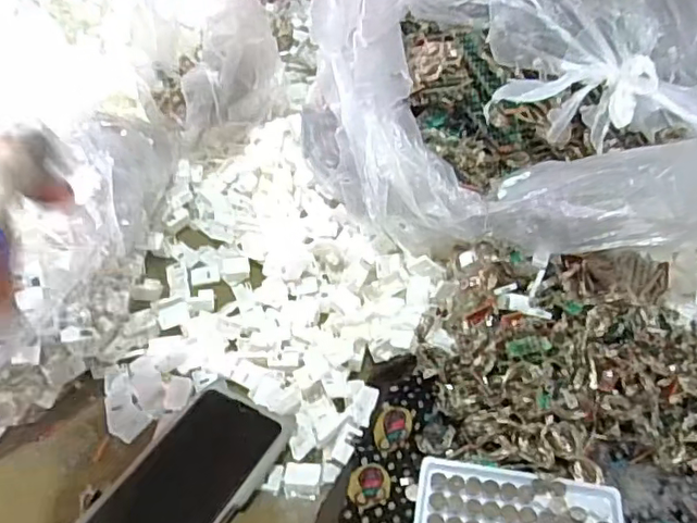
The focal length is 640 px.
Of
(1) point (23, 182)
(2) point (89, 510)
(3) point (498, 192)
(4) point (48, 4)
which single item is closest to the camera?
(1) point (23, 182)

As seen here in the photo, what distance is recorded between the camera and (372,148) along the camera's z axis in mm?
490

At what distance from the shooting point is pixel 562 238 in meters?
0.483

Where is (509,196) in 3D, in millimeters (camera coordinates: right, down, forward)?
(120, -48, 474)

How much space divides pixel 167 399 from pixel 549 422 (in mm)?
286

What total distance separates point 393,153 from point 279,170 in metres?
0.216

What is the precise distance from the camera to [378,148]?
0.493 metres

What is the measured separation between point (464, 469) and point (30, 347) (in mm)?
312

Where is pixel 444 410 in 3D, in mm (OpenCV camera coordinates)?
(71, 110, 467)

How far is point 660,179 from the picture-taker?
44.8 cm

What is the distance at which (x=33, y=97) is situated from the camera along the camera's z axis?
2.437 feet

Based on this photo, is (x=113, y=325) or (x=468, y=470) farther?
(x=113, y=325)

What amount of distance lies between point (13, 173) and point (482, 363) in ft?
1.015

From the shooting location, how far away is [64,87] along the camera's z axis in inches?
29.41

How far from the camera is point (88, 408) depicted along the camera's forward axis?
1.661ft

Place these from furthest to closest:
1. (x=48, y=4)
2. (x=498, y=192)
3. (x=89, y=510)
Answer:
1. (x=48, y=4)
2. (x=498, y=192)
3. (x=89, y=510)

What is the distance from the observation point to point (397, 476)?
441mm

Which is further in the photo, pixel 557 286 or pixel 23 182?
pixel 557 286

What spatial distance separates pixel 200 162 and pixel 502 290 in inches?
14.96

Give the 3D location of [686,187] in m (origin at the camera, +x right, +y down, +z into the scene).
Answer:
(0.239, -0.052, 0.448)

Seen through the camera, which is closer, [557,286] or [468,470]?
[468,470]

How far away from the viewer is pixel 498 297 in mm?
499

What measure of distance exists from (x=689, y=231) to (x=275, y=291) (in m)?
0.338
